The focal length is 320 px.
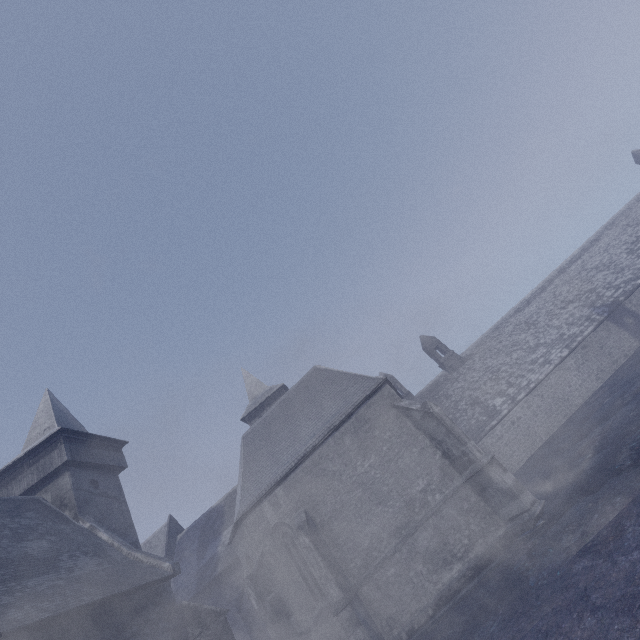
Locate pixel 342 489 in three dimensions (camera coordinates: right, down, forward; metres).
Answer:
(1.03, 7.76, 14.66)

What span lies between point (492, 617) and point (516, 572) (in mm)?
1731

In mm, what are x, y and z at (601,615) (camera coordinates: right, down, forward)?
(5192, 5450, 5902)

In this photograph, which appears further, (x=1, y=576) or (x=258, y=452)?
(x=258, y=452)

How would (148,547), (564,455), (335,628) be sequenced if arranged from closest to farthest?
(335,628), (564,455), (148,547)

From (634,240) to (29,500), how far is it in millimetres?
48070

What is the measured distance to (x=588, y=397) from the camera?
23.0m

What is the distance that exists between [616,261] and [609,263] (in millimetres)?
512

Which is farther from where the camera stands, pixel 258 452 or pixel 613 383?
pixel 613 383

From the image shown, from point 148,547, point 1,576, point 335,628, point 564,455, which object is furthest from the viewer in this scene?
point 148,547

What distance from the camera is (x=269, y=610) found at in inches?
521

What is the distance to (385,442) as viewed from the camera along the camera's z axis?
48.2 ft

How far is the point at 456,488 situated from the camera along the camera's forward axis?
13.0 m

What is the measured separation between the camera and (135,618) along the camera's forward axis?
10.1 metres

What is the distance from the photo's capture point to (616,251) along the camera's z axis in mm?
30922

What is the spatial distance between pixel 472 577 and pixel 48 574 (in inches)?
558

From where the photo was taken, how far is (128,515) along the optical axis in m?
16.0

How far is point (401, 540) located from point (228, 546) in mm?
12750

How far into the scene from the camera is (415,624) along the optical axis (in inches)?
469

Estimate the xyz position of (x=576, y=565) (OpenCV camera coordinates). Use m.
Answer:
(6.22, 5.95, 7.76)

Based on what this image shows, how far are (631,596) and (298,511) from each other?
12.0m

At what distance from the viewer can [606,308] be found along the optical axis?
2572cm
